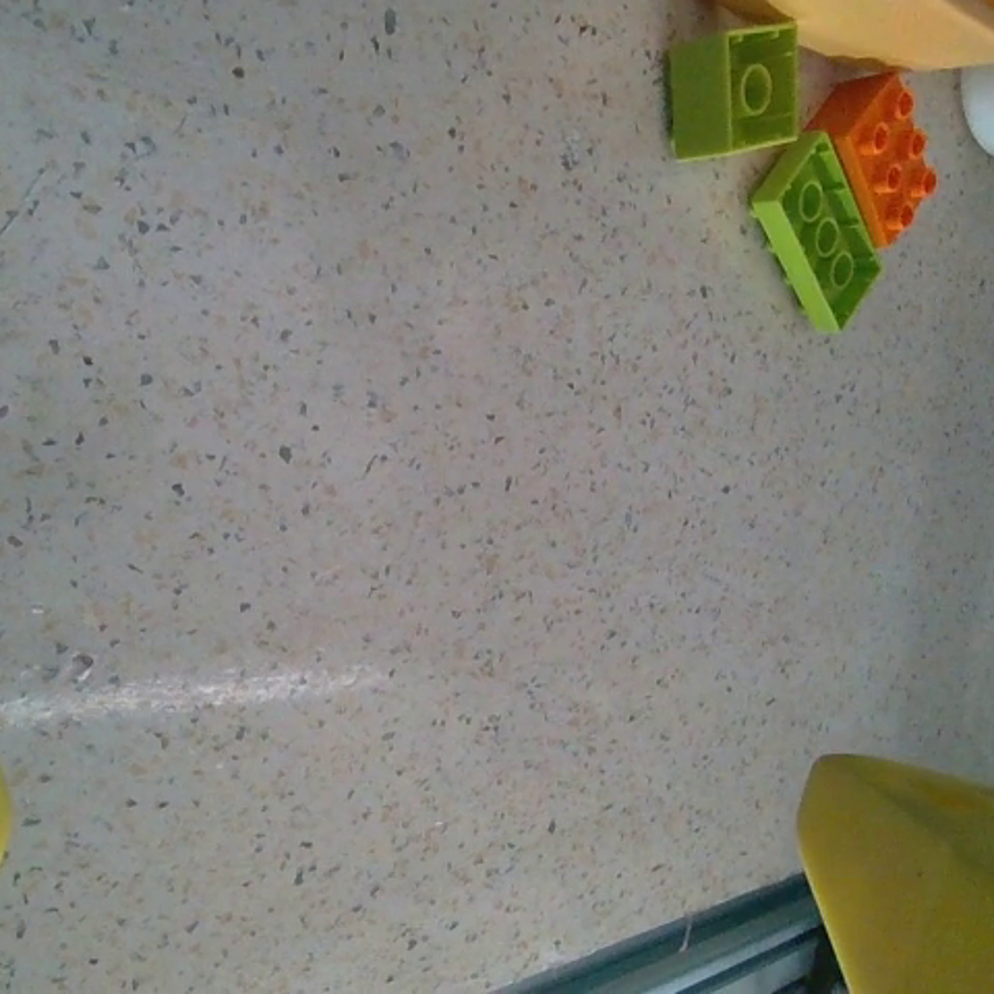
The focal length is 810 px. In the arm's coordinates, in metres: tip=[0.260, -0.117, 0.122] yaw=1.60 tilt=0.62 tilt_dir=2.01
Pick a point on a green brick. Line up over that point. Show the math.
Green brick: pixel (732, 77)
Spot straight below the gripper: (135, 548)
Error right in the image: about 0.170 m
Error up in the image: about 0.117 m
Image right, in the arm's axes = (cos(yaw), sin(yaw)) = (cos(1.60), sin(1.60)) = (-0.029, 1.000)
Image up, in the arm's axes = (-sin(yaw), cos(yaw)) = (-1.000, -0.029)
Move = error right * image right + error up * image up = 0.170 * (-0.029, 1.000) + 0.117 * (-1.000, -0.029) = (-0.122, 0.167) m
Target = tip + move = (0.260, -0.117) + (-0.122, 0.167) = (0.138, 0.050) m
Length of the move = sqrt((-0.122)^2 + 0.167^2) = 0.207 m
Lined up before the move (within 0.02 m)? 0.207 >= 0.02, so no
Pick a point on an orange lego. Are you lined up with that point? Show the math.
Orange lego: pixel (866, 114)
Spot straight below the gripper: (135, 548)
Error right in the image: about 0.236 m
Error up in the image: about 0.115 m
Image right, in the arm's axes = (cos(yaw), sin(yaw)) = (cos(1.60), sin(1.60)) = (-0.029, 1.000)
Image up, in the arm's axes = (-sin(yaw), cos(yaw)) = (-1.000, -0.029)
Move = error right * image right + error up * image up = 0.236 * (-0.029, 1.000) + 0.115 * (-1.000, -0.029) = (-0.122, 0.233) m
Target = tip + move = (0.260, -0.117) + (-0.122, 0.233) = (0.138, 0.116) m
Length of the move = sqrt((-0.122)^2 + 0.233^2) = 0.263 m
Lined up (within 0.02 m)? 0.263 >= 0.02, so no
